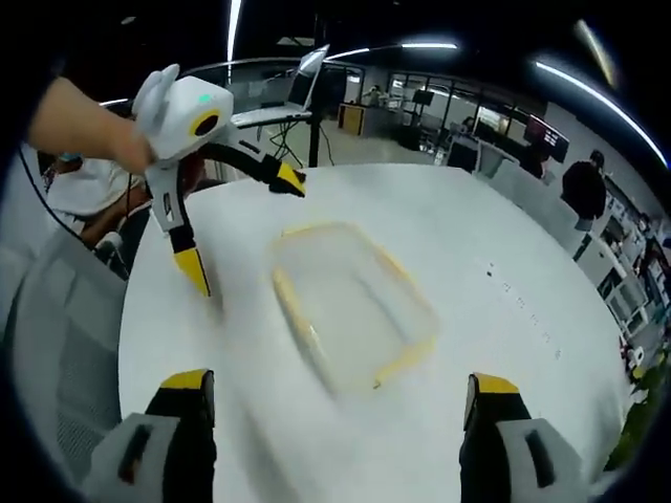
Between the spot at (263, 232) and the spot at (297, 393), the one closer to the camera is the spot at (297, 393).
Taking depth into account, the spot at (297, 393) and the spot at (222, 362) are 0.086 m apart.
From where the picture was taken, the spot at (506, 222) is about 0.509 m away.
